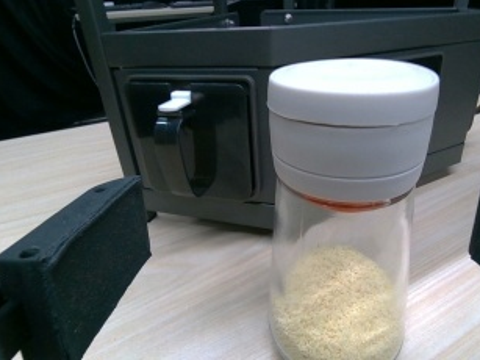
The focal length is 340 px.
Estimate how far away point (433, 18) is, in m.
0.161
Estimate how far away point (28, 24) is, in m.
1.780
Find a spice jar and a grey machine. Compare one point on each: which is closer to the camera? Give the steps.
Spice jar: at (352, 105), depth ≈ 6.5 cm
Grey machine: at (205, 52), depth ≈ 13.3 cm
Compare the depths: 6.5 < 13.3
Answer: spice jar
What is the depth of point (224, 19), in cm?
26.2
